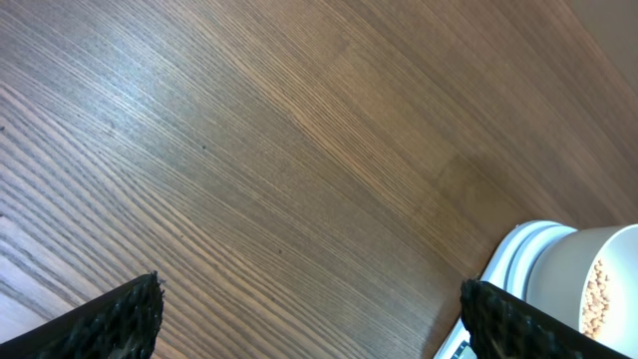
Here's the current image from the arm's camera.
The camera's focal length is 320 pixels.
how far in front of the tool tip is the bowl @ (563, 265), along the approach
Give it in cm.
Roughly 16 cm.
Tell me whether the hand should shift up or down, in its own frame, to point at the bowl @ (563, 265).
You'd move down.
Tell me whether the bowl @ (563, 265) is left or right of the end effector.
For the bowl @ (563, 265), it's right.
